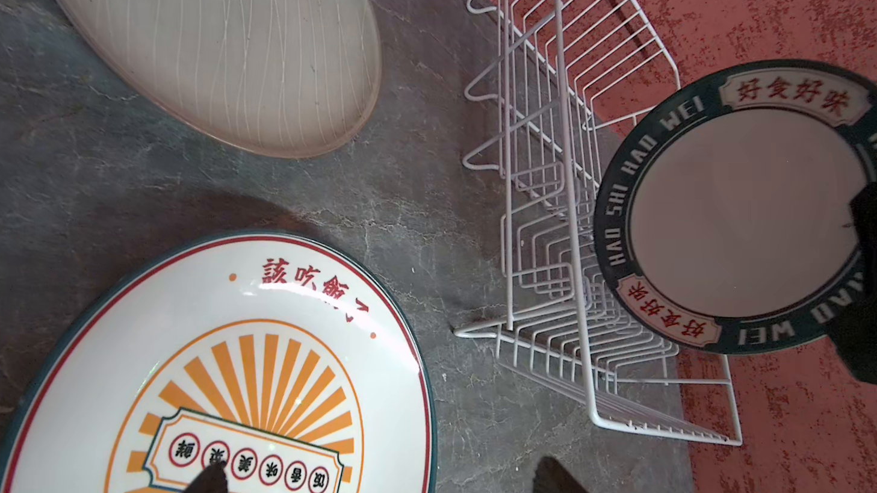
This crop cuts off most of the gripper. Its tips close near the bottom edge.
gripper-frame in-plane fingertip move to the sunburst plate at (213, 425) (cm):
left by 7.7, then down by 6.4
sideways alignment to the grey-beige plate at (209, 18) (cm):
left by 9.8
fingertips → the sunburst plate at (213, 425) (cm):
12.3
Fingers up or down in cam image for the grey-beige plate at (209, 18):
up
